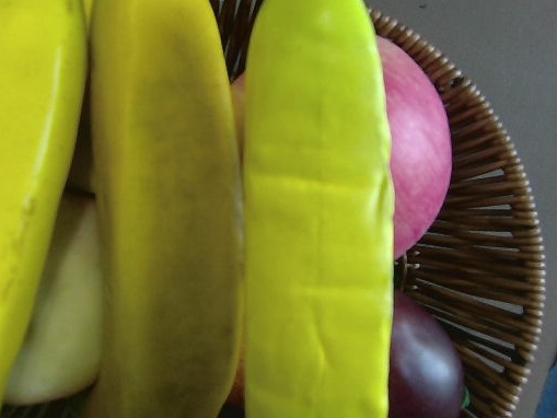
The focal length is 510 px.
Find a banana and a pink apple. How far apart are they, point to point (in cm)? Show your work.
Banana: at (318, 228), depth ≈ 9.9 cm
Pink apple: at (414, 154), depth ≈ 14.6 cm
Difference across the image ≈ 3.7 cm
Depth difference = 14.6 - 9.9 = 4.7 cm
Distance = √(difference across the image² + depth difference²) = √(3.7² + 4.7²) = 6.0 cm
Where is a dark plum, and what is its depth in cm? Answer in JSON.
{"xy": [422, 381], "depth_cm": 17.6}
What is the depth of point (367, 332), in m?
0.097
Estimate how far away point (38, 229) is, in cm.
12.7
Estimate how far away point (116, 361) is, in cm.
14.1
